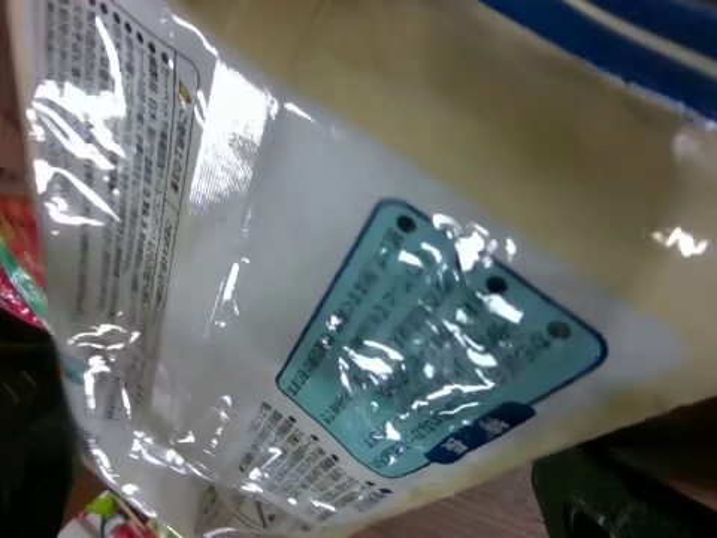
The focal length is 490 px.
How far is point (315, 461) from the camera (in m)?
0.109
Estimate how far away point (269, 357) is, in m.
0.093
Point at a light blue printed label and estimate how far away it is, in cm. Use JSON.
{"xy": [438, 344], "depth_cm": 7.2}
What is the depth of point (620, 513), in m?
0.071
